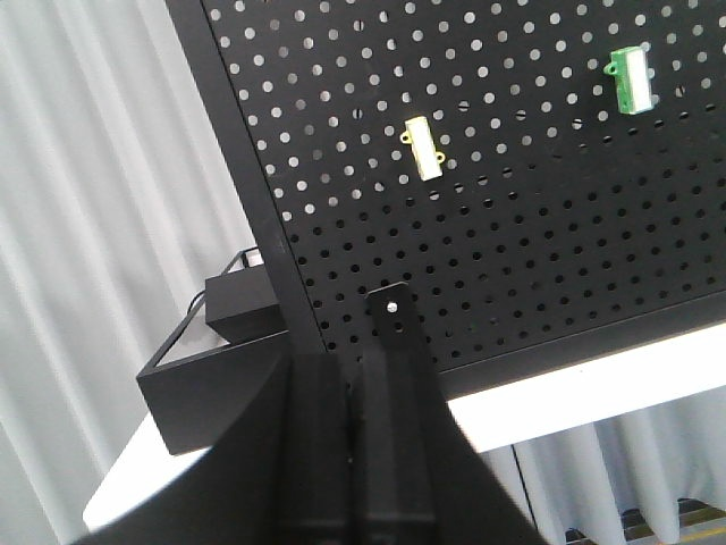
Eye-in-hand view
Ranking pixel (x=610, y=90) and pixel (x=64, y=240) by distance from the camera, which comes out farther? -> pixel (x=64, y=240)
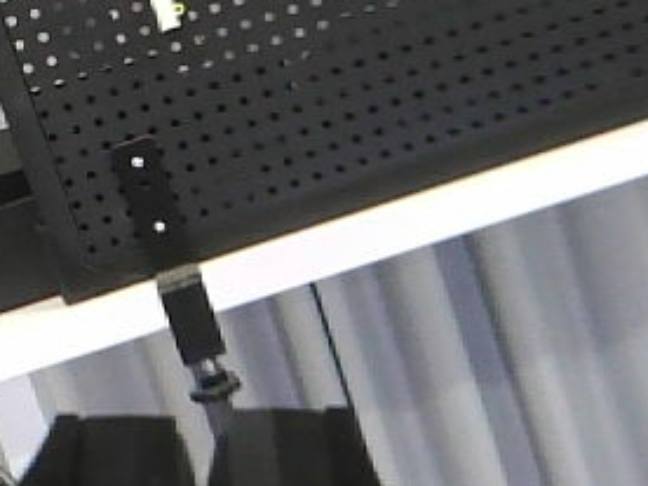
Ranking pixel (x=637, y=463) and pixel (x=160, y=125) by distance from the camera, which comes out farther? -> pixel (x=637, y=463)
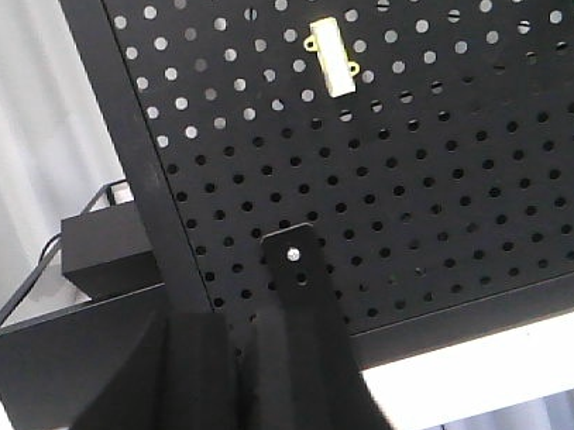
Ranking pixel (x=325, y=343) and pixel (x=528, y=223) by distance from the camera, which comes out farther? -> pixel (x=528, y=223)
